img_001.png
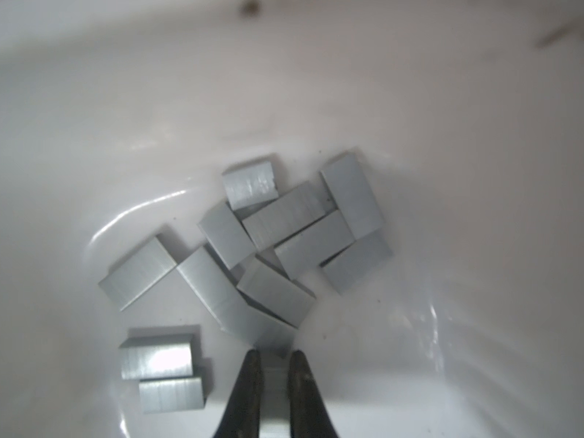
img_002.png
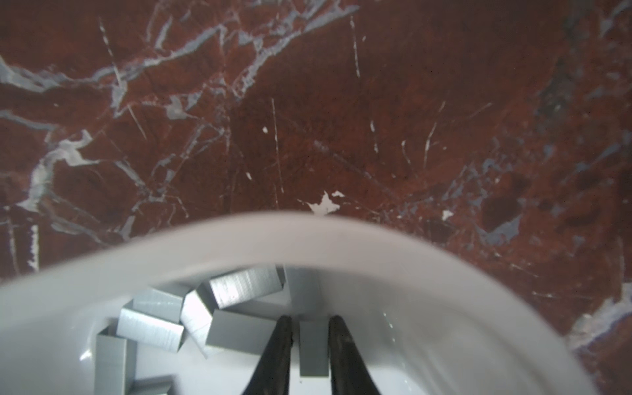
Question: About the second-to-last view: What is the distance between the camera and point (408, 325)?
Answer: around 105mm

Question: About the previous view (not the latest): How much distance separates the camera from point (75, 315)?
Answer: around 89mm

